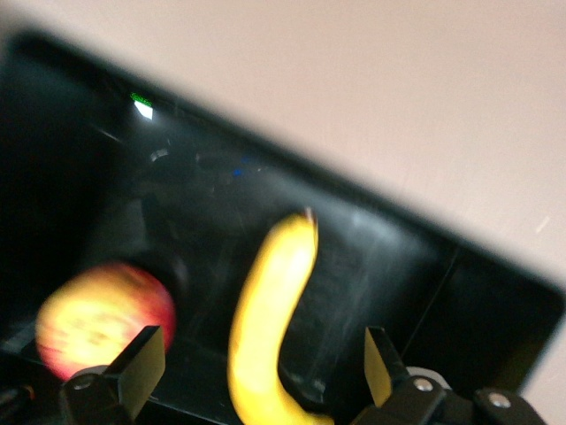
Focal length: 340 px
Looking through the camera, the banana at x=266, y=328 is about 236 mm away.
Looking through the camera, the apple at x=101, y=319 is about 204 mm away.
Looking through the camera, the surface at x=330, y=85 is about 260 mm away.
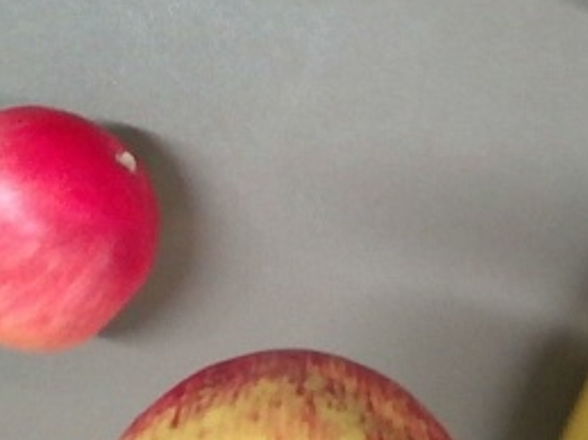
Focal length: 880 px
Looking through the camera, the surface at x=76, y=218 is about 267 mm away.
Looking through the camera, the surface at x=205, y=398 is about 137 mm away.
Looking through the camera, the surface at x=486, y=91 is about 305 mm away.
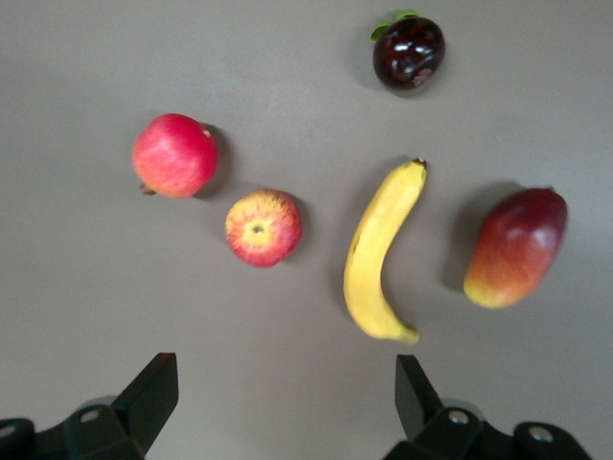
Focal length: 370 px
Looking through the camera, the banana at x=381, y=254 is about 358 mm away.
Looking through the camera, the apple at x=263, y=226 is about 339 mm away.
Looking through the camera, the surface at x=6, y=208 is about 441 mm away.
